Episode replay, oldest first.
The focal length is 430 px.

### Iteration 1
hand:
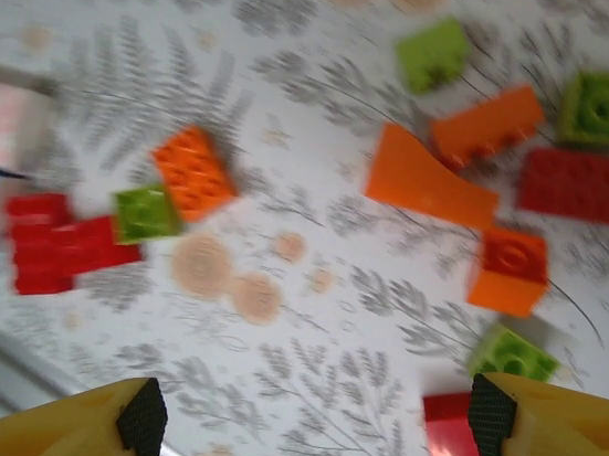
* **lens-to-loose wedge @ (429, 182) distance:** 208 mm.
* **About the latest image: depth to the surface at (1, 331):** 303 mm.

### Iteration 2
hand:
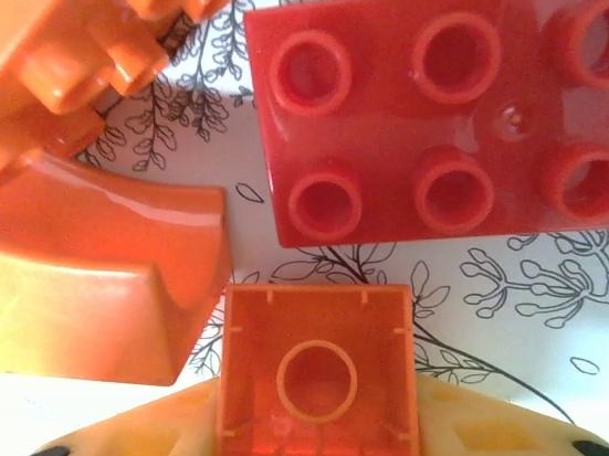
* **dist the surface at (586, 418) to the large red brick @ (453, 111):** 83 mm.
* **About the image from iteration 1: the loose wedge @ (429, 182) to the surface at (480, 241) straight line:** 52 mm.
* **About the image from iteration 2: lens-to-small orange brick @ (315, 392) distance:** 72 mm.
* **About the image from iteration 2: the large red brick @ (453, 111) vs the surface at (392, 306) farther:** The surface at (392, 306).
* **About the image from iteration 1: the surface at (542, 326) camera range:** 226 mm.
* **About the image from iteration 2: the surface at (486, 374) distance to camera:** 91 mm.
